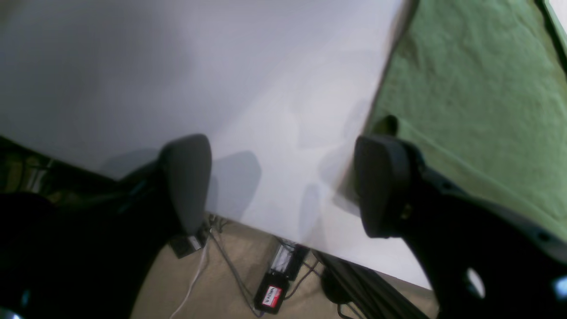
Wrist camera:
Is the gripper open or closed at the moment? The gripper is open, with a wide gap between its two fingers.
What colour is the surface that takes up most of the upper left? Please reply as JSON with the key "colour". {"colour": "white"}
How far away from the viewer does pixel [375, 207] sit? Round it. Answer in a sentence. That's 8 centimetres.
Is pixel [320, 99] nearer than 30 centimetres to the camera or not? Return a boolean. true
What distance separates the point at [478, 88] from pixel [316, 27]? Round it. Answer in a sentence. That's roughly 18 centimetres.
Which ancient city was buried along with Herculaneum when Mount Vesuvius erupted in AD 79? Pompeii
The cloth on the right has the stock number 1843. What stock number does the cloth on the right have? The cloth's stock number is 1843.
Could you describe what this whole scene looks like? Two dark gripper fingers reach in over a plain white surface, with a piece of green fabric lying on the right. Below the edge of the surface, cables and small black electrical items can be seen against a brownish background.
